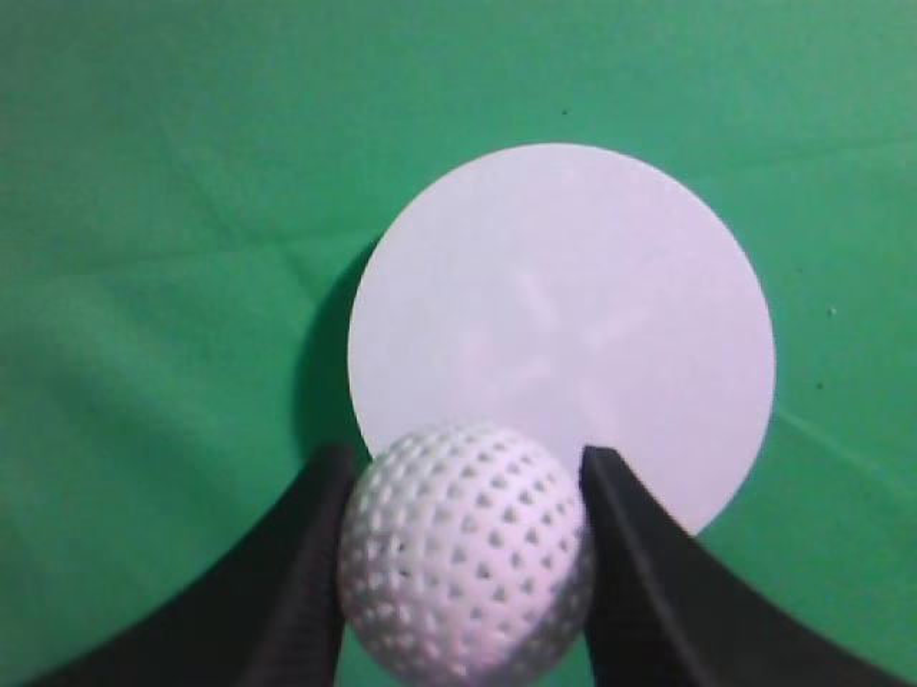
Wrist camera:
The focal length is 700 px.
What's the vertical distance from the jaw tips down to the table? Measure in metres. roughly 0.079 m
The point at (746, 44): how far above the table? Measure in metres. roughly 0.000 m
